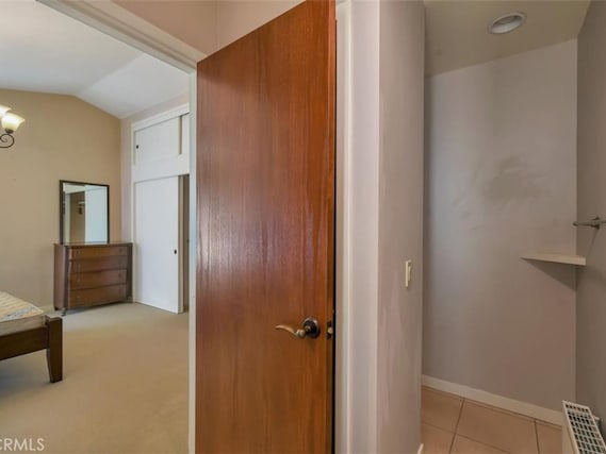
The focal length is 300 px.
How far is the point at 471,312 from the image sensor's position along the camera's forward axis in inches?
85.2

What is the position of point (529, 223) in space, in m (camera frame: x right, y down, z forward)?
(1.48, -0.02, 1.96)

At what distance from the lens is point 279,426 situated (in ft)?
3.75

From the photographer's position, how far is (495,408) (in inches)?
81.2

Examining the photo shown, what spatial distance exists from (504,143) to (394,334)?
5.34 ft

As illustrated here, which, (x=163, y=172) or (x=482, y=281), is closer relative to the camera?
(x=482, y=281)

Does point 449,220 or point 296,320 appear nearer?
point 296,320

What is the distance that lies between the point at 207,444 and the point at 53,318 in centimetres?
187

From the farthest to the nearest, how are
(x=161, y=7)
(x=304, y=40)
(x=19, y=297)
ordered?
(x=19, y=297) > (x=161, y=7) > (x=304, y=40)

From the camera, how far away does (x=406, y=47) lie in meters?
1.28

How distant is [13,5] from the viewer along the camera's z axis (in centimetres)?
232

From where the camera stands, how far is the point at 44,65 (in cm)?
341

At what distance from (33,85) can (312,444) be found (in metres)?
5.26

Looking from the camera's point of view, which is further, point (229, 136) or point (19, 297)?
point (19, 297)

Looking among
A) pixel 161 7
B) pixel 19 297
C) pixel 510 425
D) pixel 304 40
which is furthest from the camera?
pixel 19 297

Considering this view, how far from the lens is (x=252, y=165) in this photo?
1200 millimetres

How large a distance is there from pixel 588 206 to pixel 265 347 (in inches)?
70.6

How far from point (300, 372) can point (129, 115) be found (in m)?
5.44

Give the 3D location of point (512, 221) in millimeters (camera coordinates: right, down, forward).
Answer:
(1401, -35, 2017)

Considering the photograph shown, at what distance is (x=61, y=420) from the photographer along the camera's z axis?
200cm

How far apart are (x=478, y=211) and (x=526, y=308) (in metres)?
0.71

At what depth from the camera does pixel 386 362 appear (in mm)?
1135

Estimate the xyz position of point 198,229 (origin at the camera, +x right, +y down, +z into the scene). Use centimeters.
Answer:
(-51, 1, 148)
